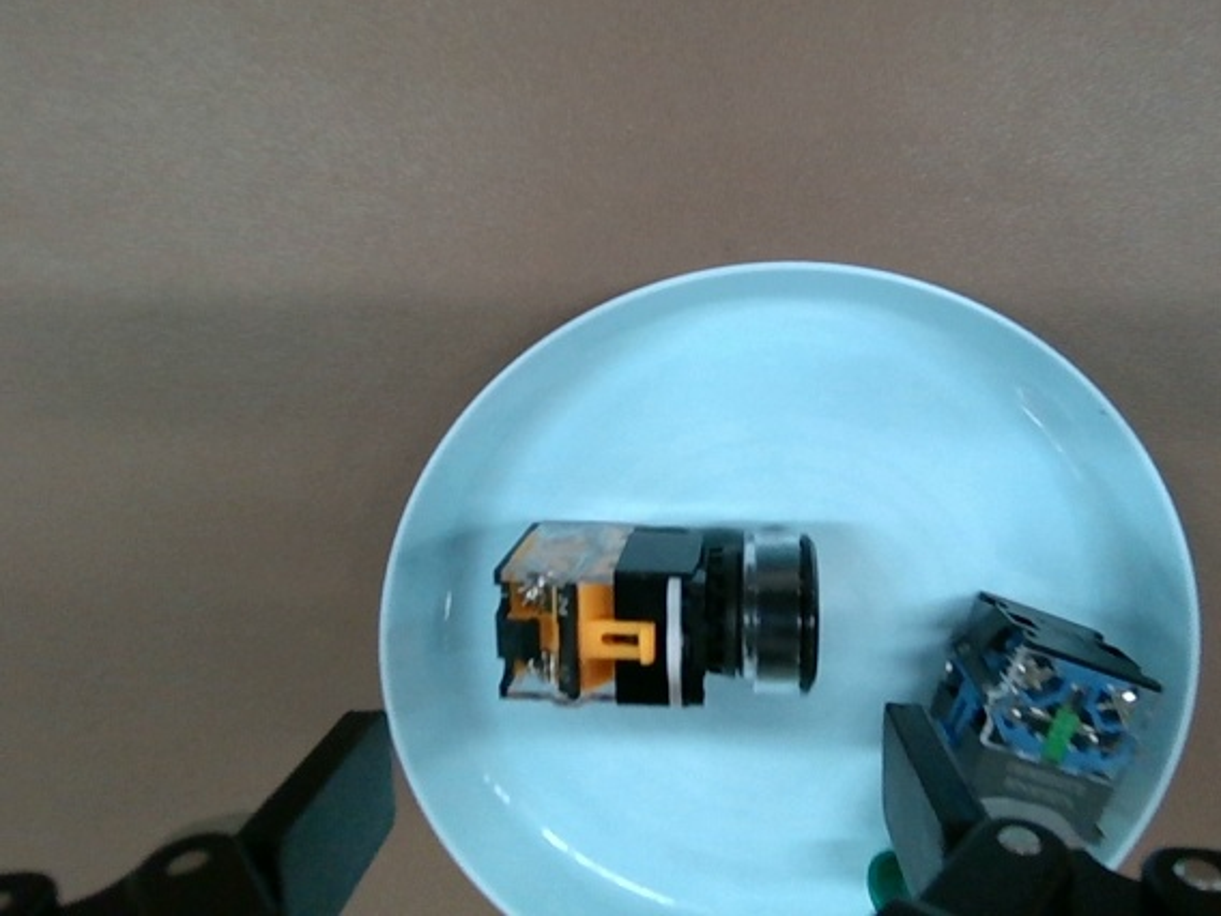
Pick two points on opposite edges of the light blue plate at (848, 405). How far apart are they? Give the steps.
True size ≈ 18.2 cm
Opposite edges: (385, 590), (1194, 590)
Size in the image = 1194 - 385 = 809 px
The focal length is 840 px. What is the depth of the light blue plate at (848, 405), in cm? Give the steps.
Distance from the camera = focal length * true size / size in the image = 840 * 18.2 / 809 = 18.9 cm
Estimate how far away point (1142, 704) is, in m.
0.178
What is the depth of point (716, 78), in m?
0.184
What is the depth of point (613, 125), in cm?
18.7
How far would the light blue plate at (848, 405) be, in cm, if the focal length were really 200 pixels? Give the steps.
Distance from the camera = focal length * true size / size in the image = 200 * 18.2 / 809 = 4.5 cm
